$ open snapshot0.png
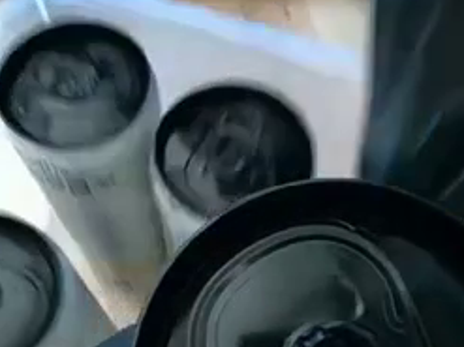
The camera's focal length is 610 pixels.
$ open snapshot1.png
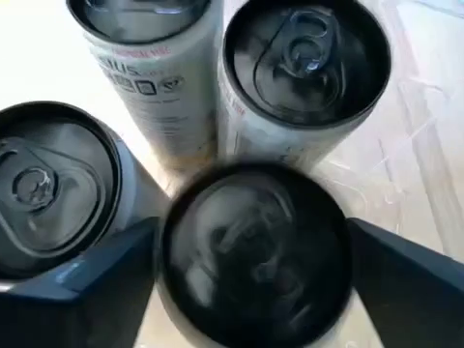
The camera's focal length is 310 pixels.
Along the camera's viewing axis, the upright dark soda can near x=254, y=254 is 9.7 cm out.
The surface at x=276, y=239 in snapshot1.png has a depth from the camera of 9.8 cm.
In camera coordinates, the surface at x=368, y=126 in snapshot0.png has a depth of 15.8 cm.
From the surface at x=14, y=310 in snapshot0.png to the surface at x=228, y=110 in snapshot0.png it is 9.7 cm.
